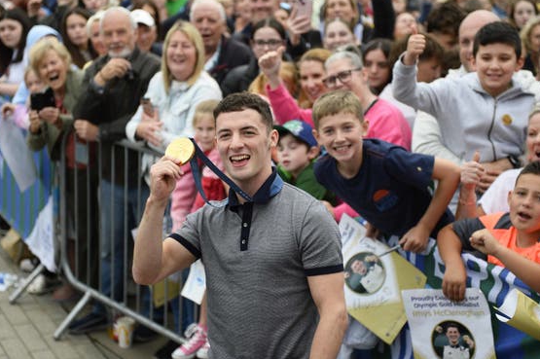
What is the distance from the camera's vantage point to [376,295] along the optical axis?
4.56m

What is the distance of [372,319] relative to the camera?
4541 mm

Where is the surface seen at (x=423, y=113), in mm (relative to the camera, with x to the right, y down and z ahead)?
(1002, -431, 5351)

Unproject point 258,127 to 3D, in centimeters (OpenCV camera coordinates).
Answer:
(-5, -21, 334)

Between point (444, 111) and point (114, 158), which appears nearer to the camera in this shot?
point (444, 111)

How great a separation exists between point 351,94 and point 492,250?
1.14 metres

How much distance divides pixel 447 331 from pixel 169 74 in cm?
304

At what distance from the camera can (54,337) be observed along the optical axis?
252 inches

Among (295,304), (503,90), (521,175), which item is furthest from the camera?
(503,90)

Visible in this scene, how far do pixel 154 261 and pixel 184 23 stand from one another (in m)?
3.38

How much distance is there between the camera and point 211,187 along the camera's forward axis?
5.20m

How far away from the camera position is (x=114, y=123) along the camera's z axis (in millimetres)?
6361

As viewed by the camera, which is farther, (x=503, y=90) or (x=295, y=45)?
(x=295, y=45)

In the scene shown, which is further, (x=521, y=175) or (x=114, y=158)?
(x=114, y=158)

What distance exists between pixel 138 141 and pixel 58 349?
1.69m

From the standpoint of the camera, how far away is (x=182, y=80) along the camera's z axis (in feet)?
20.2

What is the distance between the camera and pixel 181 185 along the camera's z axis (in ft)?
18.5

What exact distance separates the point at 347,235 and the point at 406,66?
105cm

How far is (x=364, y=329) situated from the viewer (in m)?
4.63

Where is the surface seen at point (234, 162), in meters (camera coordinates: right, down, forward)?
(-0.15, -0.07, 3.31)

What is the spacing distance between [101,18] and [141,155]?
5.04ft

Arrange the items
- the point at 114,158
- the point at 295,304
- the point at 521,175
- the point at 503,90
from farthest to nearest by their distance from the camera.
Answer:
1. the point at 114,158
2. the point at 503,90
3. the point at 521,175
4. the point at 295,304

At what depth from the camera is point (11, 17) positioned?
859cm
